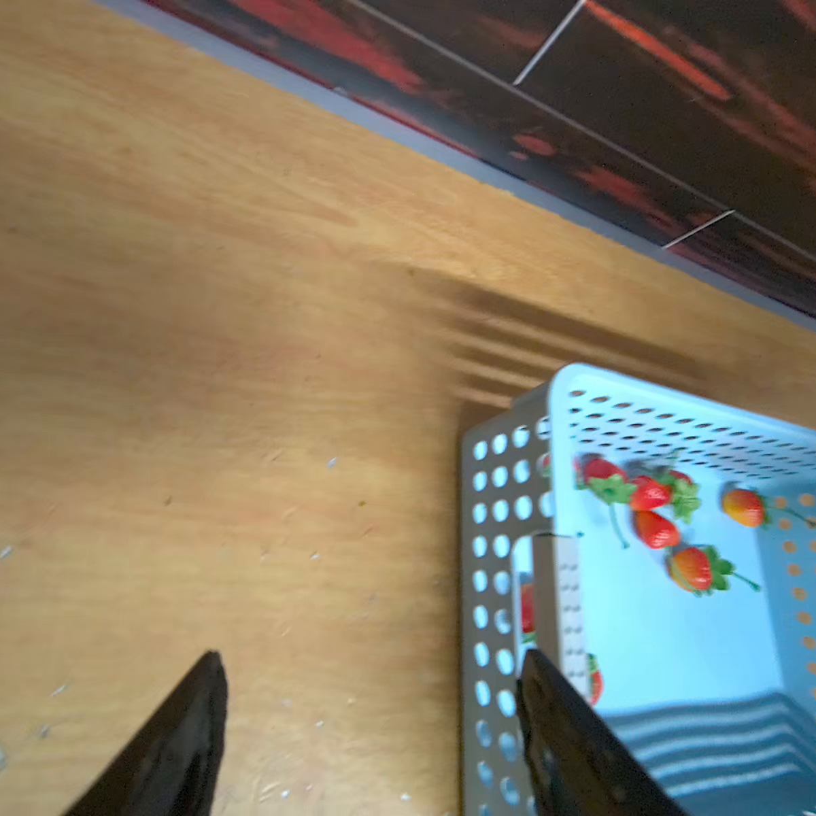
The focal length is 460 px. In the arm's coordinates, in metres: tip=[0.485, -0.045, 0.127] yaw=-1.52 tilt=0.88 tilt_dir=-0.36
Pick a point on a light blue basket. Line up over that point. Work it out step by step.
Light blue basket: at (738, 701)
Going straight down, the gripper lands at: (236, 618)
Offset right in the image ≈ 0.331 m
Offset up in the image ≈ -0.062 m
Image right, in the arm's axes = (cos(yaw), sin(yaw)) = (cos(-1.52), sin(-1.52)) = (0.051, -0.999)
Image up, in the arm's axes = (-sin(yaw), cos(yaw)) = (0.999, 0.051)
Move = offset right × image right + offset up × image up = 0.331 × (0.051, -0.999) + (-0.062) × (0.999, 0.051) = (-0.045, -0.334) m
New position = tip + move = (0.485, -0.045) + (-0.045, -0.334) = (0.440, -0.379) m
Length of the move = √((-0.045)² + (-0.334)²) = 0.337 m
Already lined up (within 0.02 m)? 0.337 ≥ 0.02, so no
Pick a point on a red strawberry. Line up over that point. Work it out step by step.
Red strawberry: at (657, 531)
Going straight down, the gripper lands at: (236, 618)
Offset right in the image ≈ 0.261 m
Offset up in the image ≈ 0.039 m
Image right, in the arm's axes = (cos(yaw), sin(yaw)) = (cos(-1.52), sin(-1.52)) = (0.051, -0.999)
Image up, in the arm's axes = (-sin(yaw), cos(yaw)) = (0.999, 0.051)
Move = offset right × image right + offset up × image up = 0.261 × (0.051, -0.999) + 0.039 × (0.999, 0.051) = (0.052, -0.259) m
New position = tip + move = (0.485, -0.045) + (0.052, -0.259) = (0.537, -0.304) m
Length of the move = √(0.052² + (-0.259)²) = 0.264 m
Already lined up (within 0.02 m)? 0.264 ≥ 0.02, so no
